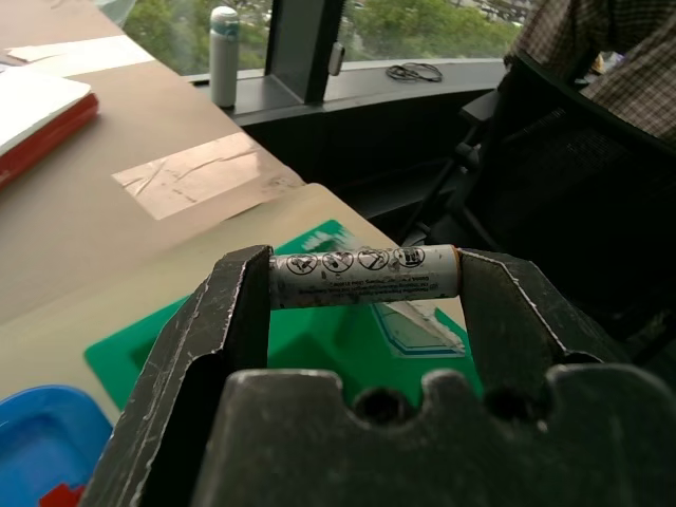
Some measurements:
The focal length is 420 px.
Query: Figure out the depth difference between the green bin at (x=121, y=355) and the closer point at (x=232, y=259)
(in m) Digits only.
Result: 0.048
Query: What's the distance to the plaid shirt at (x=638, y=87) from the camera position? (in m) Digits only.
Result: 0.650
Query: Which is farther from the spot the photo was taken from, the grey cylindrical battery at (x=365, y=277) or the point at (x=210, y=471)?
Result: grey cylindrical battery at (x=365, y=277)
